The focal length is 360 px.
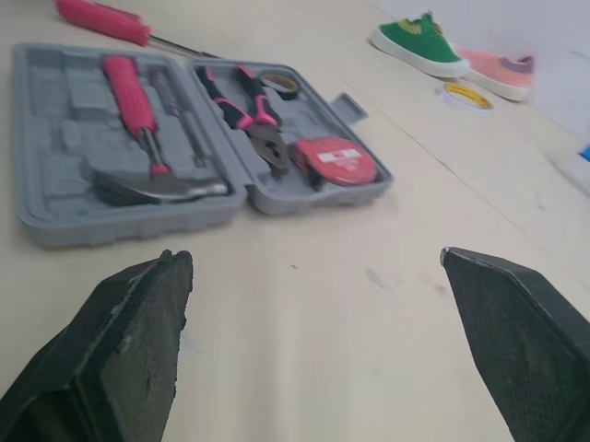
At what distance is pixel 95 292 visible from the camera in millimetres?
70

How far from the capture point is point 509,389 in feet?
0.236

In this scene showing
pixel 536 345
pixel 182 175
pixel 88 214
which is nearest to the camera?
pixel 536 345

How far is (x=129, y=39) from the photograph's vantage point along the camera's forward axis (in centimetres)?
37.0

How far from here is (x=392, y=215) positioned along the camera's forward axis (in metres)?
0.276

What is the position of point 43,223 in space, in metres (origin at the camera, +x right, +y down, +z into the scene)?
(-0.124, 0.000, 0.176)

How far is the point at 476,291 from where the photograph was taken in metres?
0.085

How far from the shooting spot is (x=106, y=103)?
258 mm

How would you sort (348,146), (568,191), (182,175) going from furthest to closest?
1. (568,191)
2. (348,146)
3. (182,175)

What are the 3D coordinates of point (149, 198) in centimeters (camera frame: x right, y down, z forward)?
(-8.3, -1.4, 20.5)

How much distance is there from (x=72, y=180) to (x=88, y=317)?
0.175 metres

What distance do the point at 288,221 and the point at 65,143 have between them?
14.5 centimetres

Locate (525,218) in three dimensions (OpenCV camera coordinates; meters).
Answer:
(0.214, -0.005, 0.336)

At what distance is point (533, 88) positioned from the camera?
0.645m

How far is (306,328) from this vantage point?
189mm

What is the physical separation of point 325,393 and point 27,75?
29.1 cm

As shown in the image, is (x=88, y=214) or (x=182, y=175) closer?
(x=88, y=214)

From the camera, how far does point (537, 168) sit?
43.5 centimetres

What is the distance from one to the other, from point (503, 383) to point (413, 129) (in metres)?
0.375

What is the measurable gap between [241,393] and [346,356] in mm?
56

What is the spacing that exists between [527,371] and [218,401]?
0.126 meters

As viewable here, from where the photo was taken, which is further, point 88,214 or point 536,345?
point 88,214

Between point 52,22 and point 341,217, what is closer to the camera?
point 341,217
